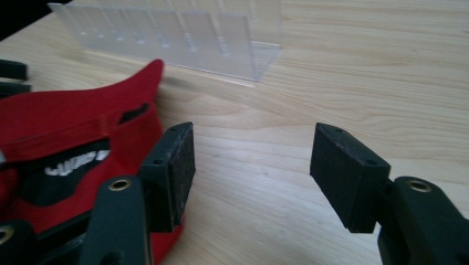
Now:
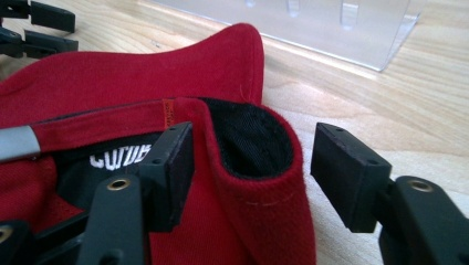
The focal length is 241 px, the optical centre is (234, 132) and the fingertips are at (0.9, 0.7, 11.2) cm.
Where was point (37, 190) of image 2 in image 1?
[1, 194]
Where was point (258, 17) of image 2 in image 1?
[173, 53]
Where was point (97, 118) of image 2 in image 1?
[50, 136]
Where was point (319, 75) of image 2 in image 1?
[216, 89]
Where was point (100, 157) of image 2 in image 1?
[54, 167]
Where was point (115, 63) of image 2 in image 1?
[64, 98]
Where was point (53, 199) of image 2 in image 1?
[16, 200]
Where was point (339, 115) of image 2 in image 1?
[228, 112]
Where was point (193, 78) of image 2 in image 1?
[124, 102]
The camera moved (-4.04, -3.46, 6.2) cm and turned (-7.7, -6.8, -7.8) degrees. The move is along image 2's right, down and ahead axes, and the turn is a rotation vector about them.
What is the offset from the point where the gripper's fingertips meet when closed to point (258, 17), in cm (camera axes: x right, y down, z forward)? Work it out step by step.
Match in image 1: (173, 53)
Lens distortion: small
Without the rotation = (173, 53) rotated by (7.7, 6.8, 7.8) degrees = (214, 11)
Parallax in x = 214 - 258 = -44 px
Pixels from centre = 214 - 234 = -20 px
Depth = (focal length · move right - pixels from centre · move ahead) / parallax = (241 · (-4.04) - (-20) · 6.2) / (-44) = (-973.64 - (-124)) / (-44) = -849.64 / (-44) = 19.3 cm
Right of the camera = (x - centre x) · depth / focal length = (258 - 234) · 19.3 / 241 = 1.9 cm
Down from the camera = (y - centre y) · depth / focal length = (17 - 132) · 19.3 / 241 = -9.2 cm
Offset = (right, down, depth) - fingertips = (1.9, -9.2, 19.3) - (0.9, 0.7, 11.2) = (1.0, -9.9, 8.1) cm
Would closing now pinch that exact spot? no
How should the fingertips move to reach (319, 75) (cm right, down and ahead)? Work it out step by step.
Match in image 1: (216, 89)
Lens distortion: small
Without the rotation = (216, 89) rotated by (7.7, 6.8, 7.8) degrees = (253, 54)
Parallax in x = 253 - 319 = -66 px
Pixels from centre = 253 - 234 = 19 px
Depth = (focal length · move right - pixels from centre · move ahead) / parallax = (241 · (-4.04) - 19 · 6.2) / (-66) = (-973.64 - 117.8) / (-66) = -1091.44 / (-66) = 16.5 cm
Right of the camera = (x - centre x) · depth / focal length = (319 - 234) · 16.5 / 241 = 5.8 cm
Down from the camera = (y - centre y) · depth / focal length = (75 - 132) · 16.5 / 241 = -3.9 cm
Offset = (right, down, depth) - fingertips = (5.8, -3.9, 16.5) - (0.9, 0.7, 11.2) = (4.9, -4.6, 5.3) cm
Would closing now pinch that exact spot? no
